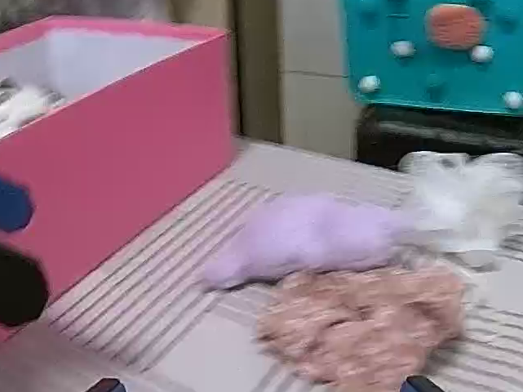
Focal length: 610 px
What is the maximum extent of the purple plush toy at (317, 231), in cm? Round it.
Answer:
I make the purple plush toy at (317, 231) about 11 centimeters.
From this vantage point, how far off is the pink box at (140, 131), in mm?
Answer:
That's 380 millimeters.
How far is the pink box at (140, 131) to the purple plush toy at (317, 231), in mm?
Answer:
I get 134 millimeters.
